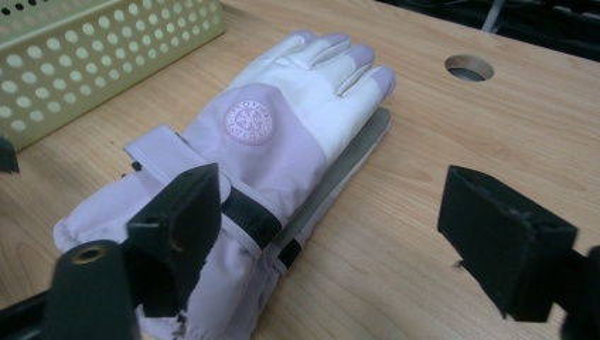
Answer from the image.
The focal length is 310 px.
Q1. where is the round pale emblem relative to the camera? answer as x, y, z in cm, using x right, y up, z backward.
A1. (-2.8, 2.8, -17.6)

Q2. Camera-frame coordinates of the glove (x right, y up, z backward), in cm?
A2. (-0.9, 1.7, -18.2)

